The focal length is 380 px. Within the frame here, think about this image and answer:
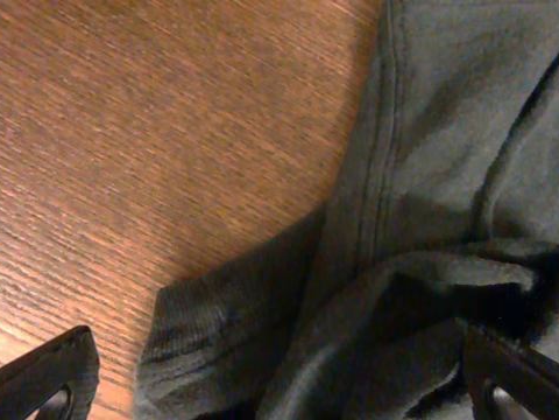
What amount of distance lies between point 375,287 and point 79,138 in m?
0.107

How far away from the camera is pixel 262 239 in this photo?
12.7 centimetres

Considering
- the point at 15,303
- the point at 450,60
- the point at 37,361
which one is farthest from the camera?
the point at 450,60

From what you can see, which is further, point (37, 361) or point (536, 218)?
point (536, 218)

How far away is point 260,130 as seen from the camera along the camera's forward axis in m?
0.130

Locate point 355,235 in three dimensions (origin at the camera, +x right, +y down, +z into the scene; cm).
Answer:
(2.6, 0.8, 12.7)

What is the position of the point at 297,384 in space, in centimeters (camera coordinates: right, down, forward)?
(0.6, 5.5, 11.8)

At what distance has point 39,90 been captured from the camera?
0.121m

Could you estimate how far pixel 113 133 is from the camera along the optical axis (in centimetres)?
12.3

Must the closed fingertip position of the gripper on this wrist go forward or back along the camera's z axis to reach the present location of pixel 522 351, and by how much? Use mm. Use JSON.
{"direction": "back", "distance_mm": 20}

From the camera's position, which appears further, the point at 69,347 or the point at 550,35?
the point at 550,35

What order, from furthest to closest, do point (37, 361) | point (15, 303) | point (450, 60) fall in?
point (450, 60)
point (15, 303)
point (37, 361)

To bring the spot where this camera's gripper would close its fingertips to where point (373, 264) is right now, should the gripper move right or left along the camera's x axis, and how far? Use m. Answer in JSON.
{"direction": "right", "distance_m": 0.031}

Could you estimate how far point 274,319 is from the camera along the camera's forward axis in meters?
0.123

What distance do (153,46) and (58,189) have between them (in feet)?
0.184

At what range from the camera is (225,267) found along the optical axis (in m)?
0.123

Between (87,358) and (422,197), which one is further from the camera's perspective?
(422,197)

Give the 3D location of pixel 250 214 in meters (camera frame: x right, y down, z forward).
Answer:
(-0.010, 0.001, 0.127)

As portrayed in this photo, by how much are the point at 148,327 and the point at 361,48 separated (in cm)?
12.1

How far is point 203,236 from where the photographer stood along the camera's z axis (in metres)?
0.125

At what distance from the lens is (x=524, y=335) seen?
13.0 centimetres

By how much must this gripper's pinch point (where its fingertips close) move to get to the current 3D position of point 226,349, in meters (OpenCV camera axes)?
(-0.017, 0.010, 0.024)

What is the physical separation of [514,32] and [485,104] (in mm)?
31

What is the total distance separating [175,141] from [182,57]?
29 millimetres

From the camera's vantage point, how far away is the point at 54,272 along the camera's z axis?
11.7cm

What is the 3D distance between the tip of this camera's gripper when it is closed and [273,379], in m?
0.032

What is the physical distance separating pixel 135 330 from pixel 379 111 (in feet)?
0.356
